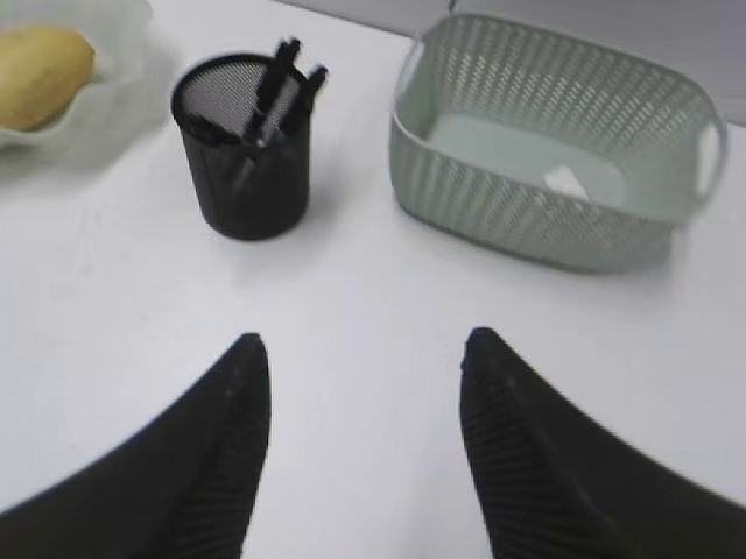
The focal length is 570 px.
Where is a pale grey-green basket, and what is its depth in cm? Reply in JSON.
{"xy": [548, 223], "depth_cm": 34.1}
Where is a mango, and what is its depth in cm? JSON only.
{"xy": [41, 72], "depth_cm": 38.5}
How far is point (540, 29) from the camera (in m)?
0.413
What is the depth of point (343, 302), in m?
0.365
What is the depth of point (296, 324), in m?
0.354
